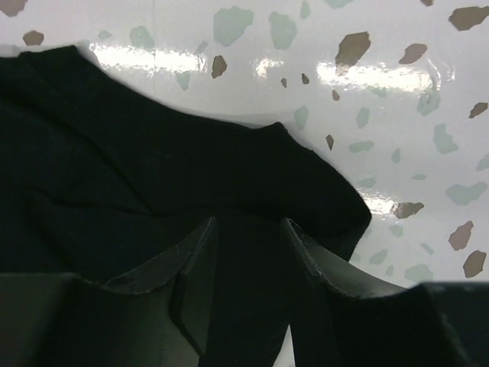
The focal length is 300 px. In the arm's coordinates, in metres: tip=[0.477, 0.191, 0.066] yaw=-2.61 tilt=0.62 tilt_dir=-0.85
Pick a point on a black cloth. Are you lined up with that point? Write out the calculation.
Black cloth: at (105, 168)
Going straight down, the gripper lands at: (257, 198)
Error right in the picture ~ -0.100 m
Error up in the picture ~ 0.017 m
Picture right, in the arm's axes = (cos(yaw), sin(yaw)) = (cos(-2.61), sin(-2.61)) = (-0.862, -0.507)
Picture up, in the arm's axes = (-sin(yaw), cos(yaw)) = (0.507, -0.862)
Move = error right * picture right + error up * picture up = -0.100 * (-0.862, -0.507) + 0.017 * (0.507, -0.862) = (0.095, 0.036) m
Target = tip + move = (0.477, 0.191) + (0.095, 0.036) = (0.572, 0.227) m
Distance to move = sqrt(0.095**2 + 0.036**2) = 0.102 m
Lined up (within 0.02 m)? 0.102 >= 0.02, so no
